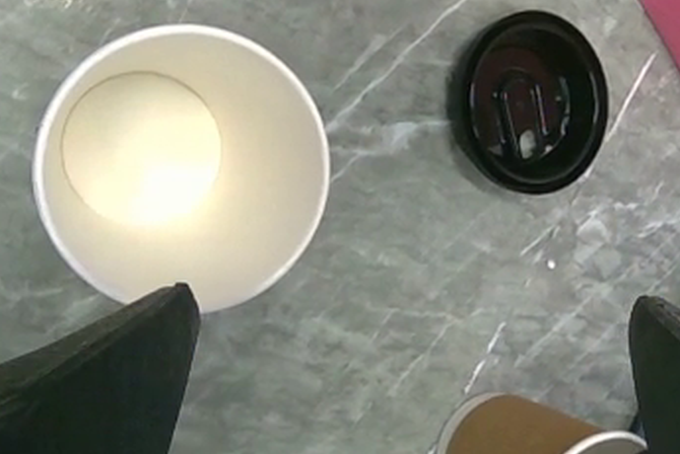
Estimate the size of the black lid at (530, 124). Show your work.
True size ≈ 8.8 cm
Endpoints: (530, 12), (530, 192)
Size in the image = 192 − 12 = 180 px
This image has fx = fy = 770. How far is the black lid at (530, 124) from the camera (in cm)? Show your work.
Depth = focal length × true size / size in the image = 770 × 8.8 / 180 = 37.6 cm
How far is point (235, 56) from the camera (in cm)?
24.9
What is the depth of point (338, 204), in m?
0.361
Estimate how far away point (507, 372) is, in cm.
43.1
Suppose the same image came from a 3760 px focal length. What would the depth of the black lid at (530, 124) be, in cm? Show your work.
Depth = focal length × true size / size in the image = 3760 × 8.8 / 180 = 183.8 cm
